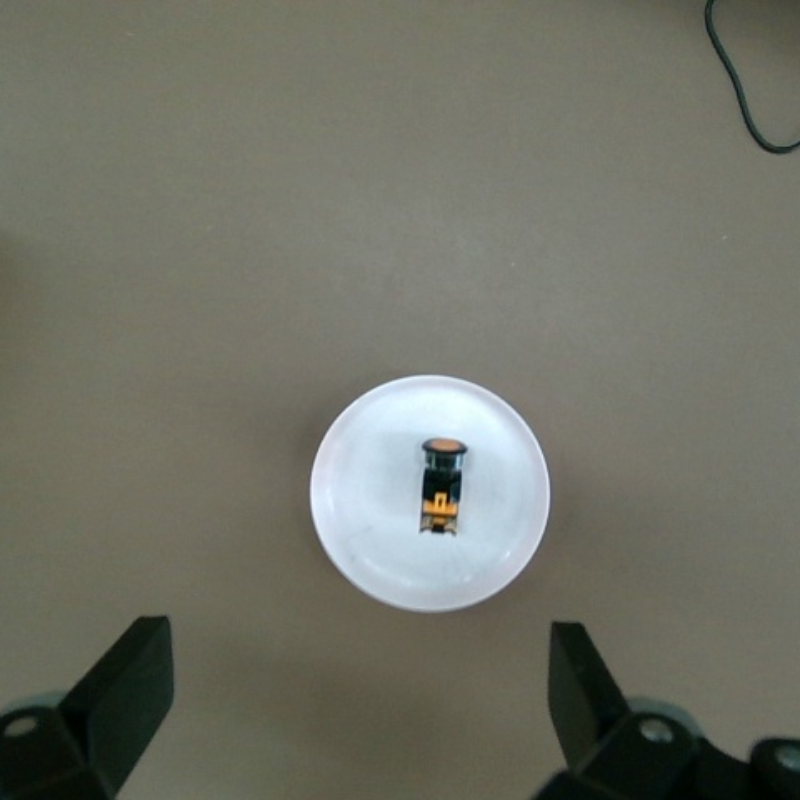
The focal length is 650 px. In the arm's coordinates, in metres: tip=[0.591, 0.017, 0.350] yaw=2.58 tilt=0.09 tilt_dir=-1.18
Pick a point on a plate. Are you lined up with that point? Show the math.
Plate: pixel (365, 487)
Spot straight below the gripper: (422, 451)
Gap right in the picture ≈ -0.046 m
Gap up in the picture ≈ -0.030 m
Picture right, in the arm's axes = (cos(yaw), sin(yaw)) = (cos(2.58), sin(2.58)) = (-0.846, 0.533)
Picture up, in the arm's axes = (-sin(yaw), cos(yaw)) = (-0.533, -0.846)
Move = gap right * picture right + gap up * picture up = -0.046 * (-0.846, 0.533) + (-0.030) * (-0.533, -0.846) = (0.055, 0.001) m
Goal = tip + move = (0.591, 0.017) + (0.055, 0.001) = (0.646, 0.018) m
Length of the move = sqrt(0.055^2 + 0.001^2) = 0.055 m
Lined up (within 0.02 m)? 0.055 >= 0.02, so no
